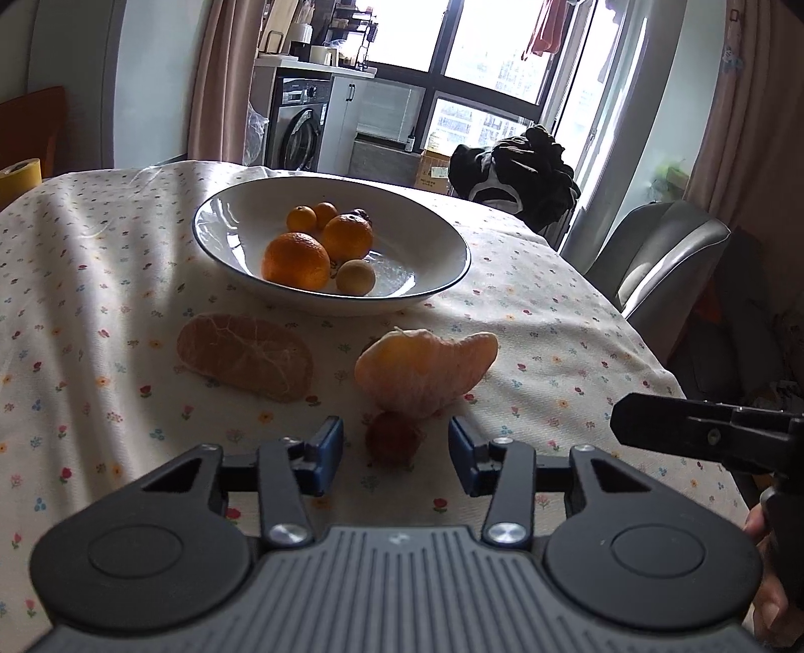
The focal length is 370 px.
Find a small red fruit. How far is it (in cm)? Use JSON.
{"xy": [393, 443], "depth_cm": 15.8}
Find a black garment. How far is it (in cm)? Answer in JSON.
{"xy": [518, 171], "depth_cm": 106.6}
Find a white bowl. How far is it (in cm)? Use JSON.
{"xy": [221, 211], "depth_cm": 25.8}
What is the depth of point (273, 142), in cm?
145.6
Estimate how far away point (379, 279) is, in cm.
27.6
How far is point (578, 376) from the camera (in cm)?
25.1
